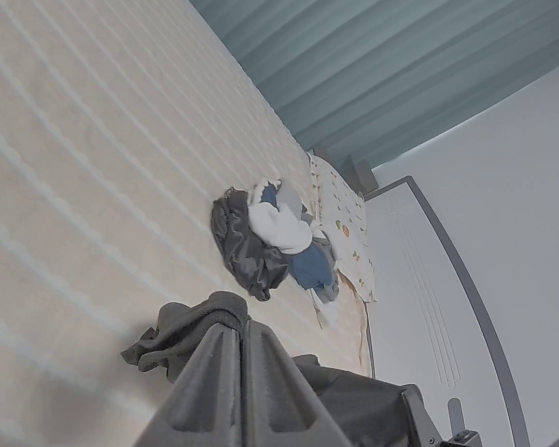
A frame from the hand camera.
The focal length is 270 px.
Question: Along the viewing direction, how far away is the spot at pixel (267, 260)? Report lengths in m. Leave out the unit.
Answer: 0.526

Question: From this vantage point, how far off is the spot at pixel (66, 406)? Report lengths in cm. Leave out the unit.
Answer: 18.5

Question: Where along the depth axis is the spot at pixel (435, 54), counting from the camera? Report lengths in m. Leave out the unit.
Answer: 1.326

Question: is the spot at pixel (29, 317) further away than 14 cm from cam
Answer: Yes.

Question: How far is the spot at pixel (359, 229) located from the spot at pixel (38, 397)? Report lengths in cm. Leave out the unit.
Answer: 125.2

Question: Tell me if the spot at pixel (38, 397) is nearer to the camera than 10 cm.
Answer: No.

